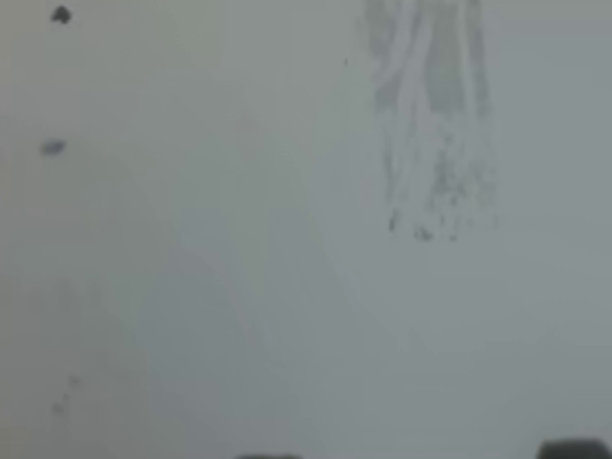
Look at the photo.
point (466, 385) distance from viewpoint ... 418 mm
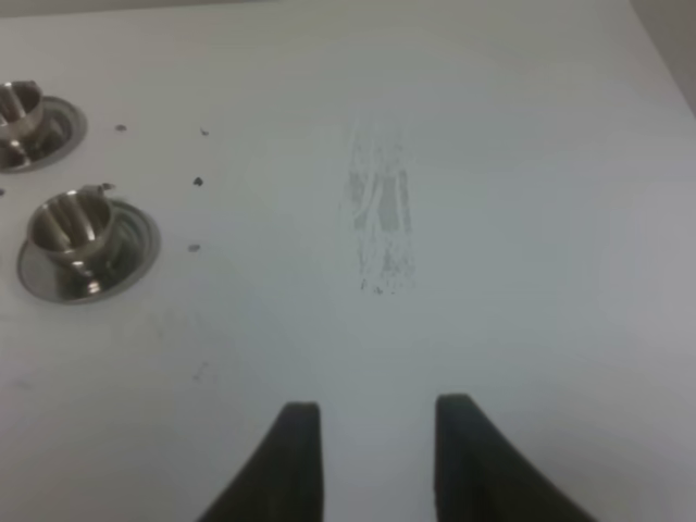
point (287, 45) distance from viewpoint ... 653 mm
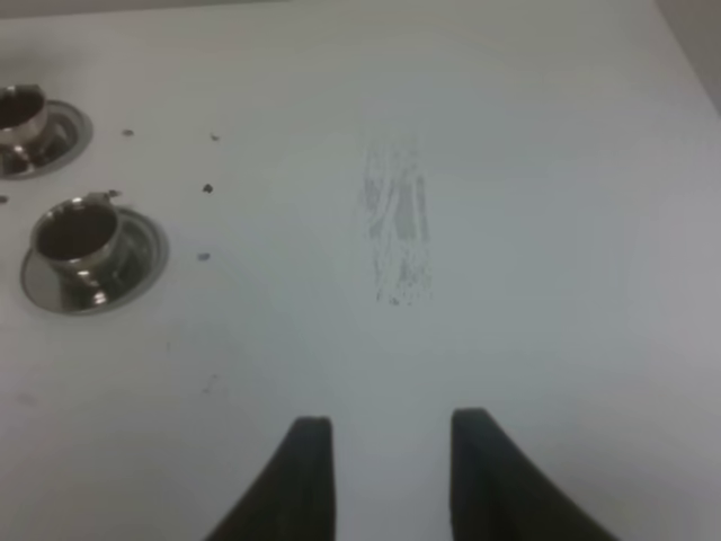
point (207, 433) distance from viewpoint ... 403 mm
